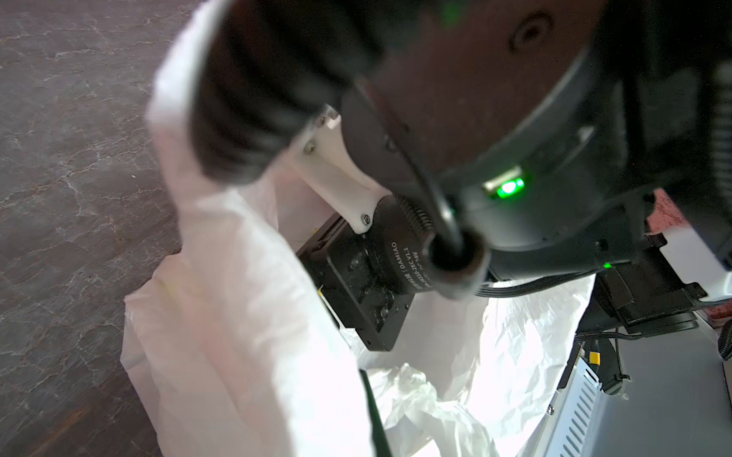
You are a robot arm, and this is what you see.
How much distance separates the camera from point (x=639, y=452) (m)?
About 0.350 m.
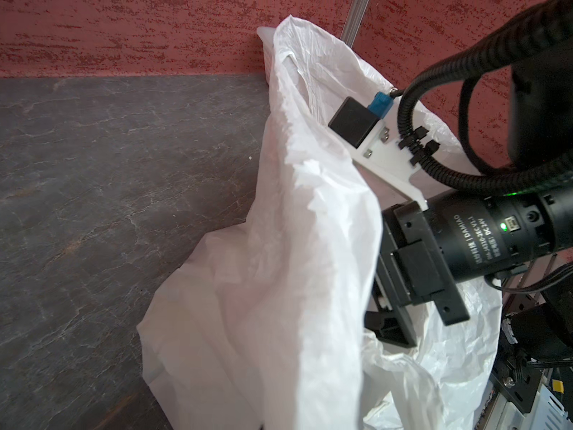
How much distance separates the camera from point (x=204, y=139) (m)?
About 0.454 m.
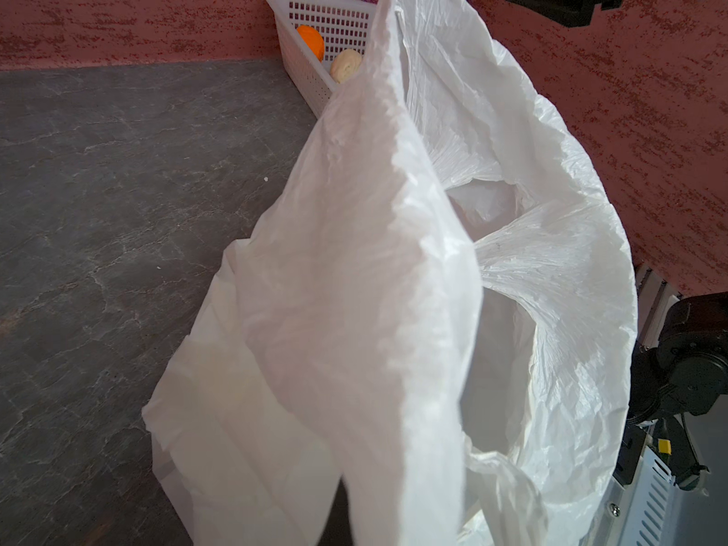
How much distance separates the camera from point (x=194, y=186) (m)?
About 0.377 m.
